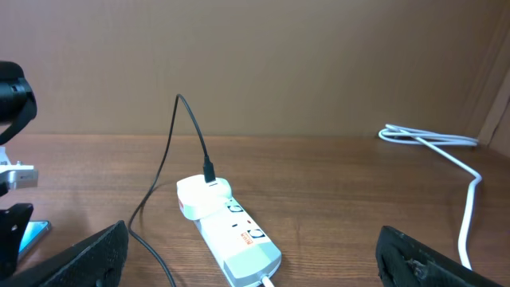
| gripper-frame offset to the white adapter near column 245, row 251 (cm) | left by 1, then down by 16, then forward by 14 |
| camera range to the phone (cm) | 34 |
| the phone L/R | left |
